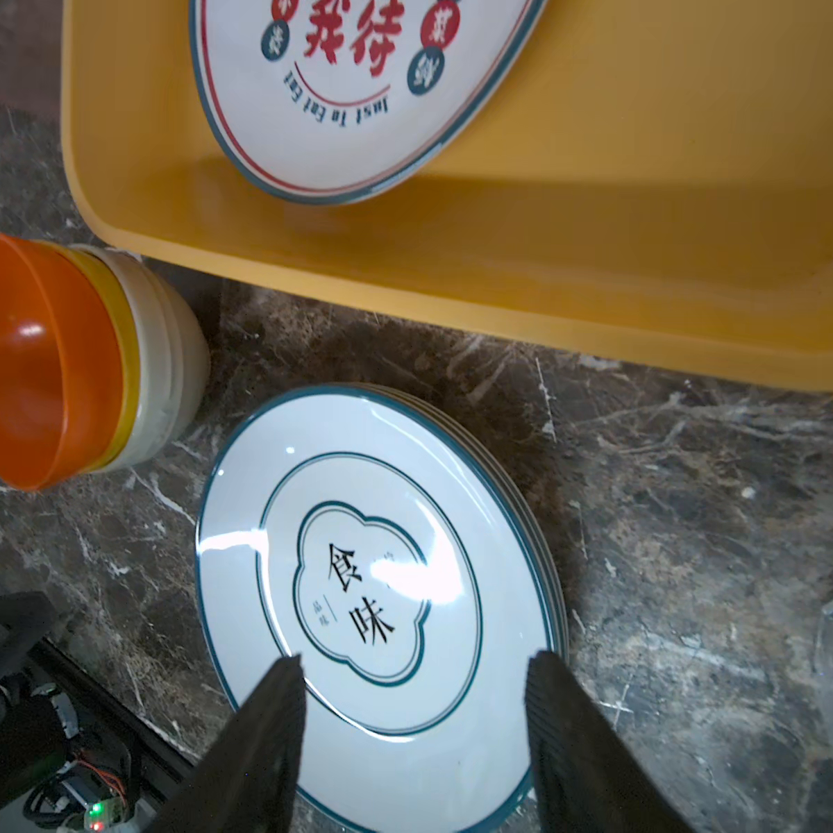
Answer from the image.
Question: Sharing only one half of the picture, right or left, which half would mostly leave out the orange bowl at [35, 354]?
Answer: right

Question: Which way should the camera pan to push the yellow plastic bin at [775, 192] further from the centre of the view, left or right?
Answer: left

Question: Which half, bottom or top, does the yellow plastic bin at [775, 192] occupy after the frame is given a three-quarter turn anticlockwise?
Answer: bottom

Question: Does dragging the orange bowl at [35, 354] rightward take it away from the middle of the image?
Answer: no

